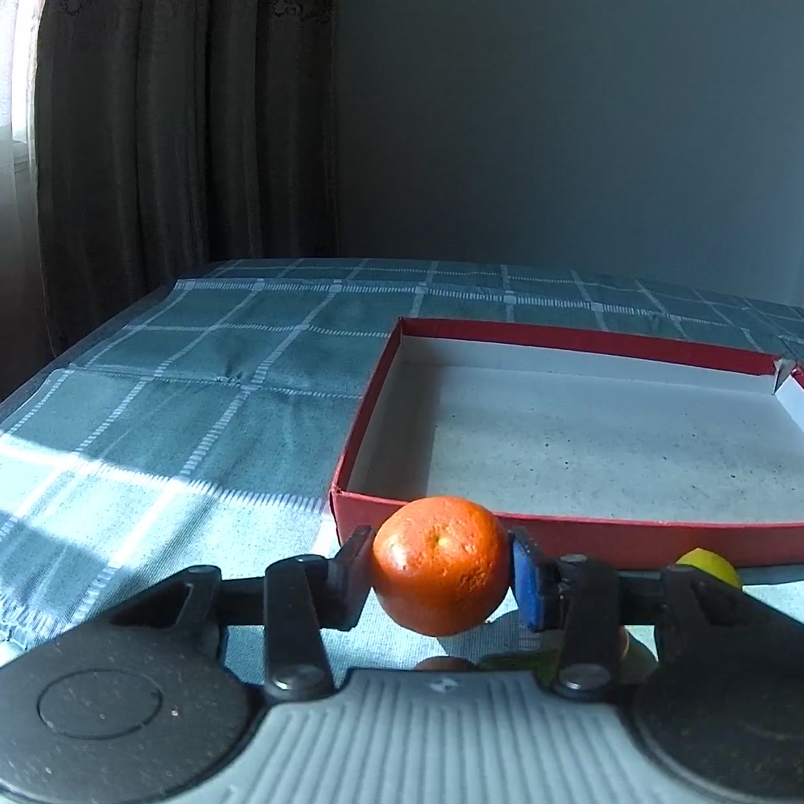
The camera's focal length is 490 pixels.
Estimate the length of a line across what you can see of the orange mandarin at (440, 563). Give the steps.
Real size: about 3.8 cm
Edges: (436, 496), (445, 636)
Apparent size = sqrt((445 - 436)^2 + (636 - 496)^2) = 140 px
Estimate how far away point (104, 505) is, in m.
0.209
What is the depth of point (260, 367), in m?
0.340
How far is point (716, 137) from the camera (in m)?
0.854
